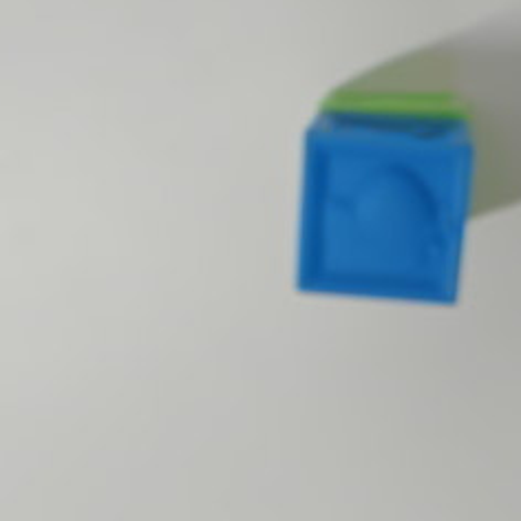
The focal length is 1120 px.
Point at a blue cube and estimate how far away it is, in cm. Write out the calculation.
Position in the image: (387, 182)
Endpoints: (302, 201), (465, 212)
Apparent size = sqrt((465 - 302)**2 + (212 - 201)**2) = 163 px
True size ~ 5.3 cm
Depth = focal length * true size / apparent size = 1120 * 5.3 / 163 = 36.4 cm
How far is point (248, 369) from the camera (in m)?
0.487
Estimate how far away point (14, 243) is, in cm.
47.2
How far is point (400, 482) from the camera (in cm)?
50.1
